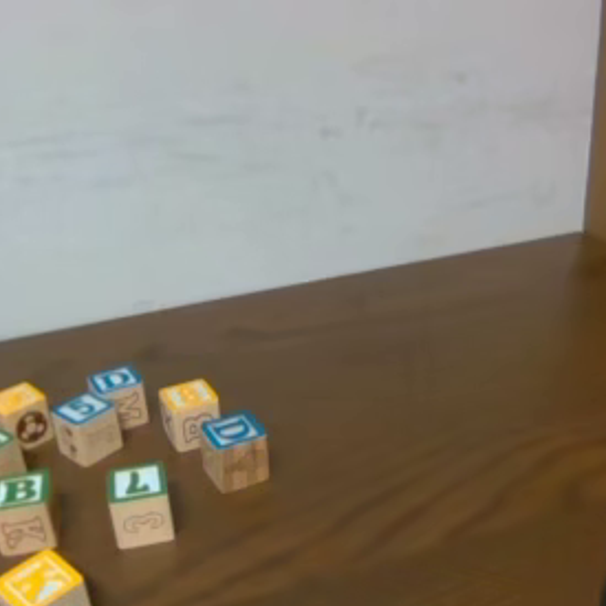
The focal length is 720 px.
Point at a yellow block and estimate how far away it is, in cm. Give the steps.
Position in the image: (45, 576)
Opposite edges: (7, 602), (66, 564)
Apparent span = sqrt((66 - 7)^2 + (602 - 564)^2) = 70 px
True span ≈ 2.9 cm
Distance = focal length * true span / apparent span = 720 * 2.9 / 70 = 29.8 cm
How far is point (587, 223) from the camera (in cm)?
72.5
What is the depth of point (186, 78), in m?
0.558
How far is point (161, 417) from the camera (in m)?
0.473
